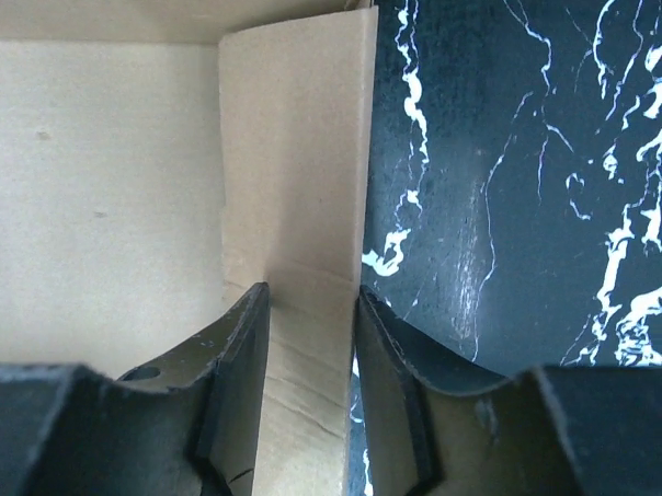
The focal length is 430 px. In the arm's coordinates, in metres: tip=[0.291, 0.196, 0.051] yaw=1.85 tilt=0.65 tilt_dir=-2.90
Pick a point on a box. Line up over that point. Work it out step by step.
Box: pixel (166, 124)
Where the gripper would land: (310, 294)
Error right in the image ~ -0.055 m
Error up in the image ~ 0.059 m
Image right, in the arm's axes = (cos(yaw), sin(yaw)) = (cos(1.85), sin(1.85)) = (-0.276, 0.961)
Image up, in the arm's axes = (-sin(yaw), cos(yaw)) = (-0.961, -0.276)
Move = error right * image right + error up * image up = -0.055 * (-0.276, 0.961) + 0.059 * (-0.961, -0.276) = (-0.042, -0.069) m
Target = tip + move = (0.291, 0.196) + (-0.042, -0.069) = (0.249, 0.127) m
Length of the move = sqrt((-0.042)**2 + (-0.069)**2) = 0.081 m
Lined up before the move (within 0.02 m)? 0.081 >= 0.02, so no
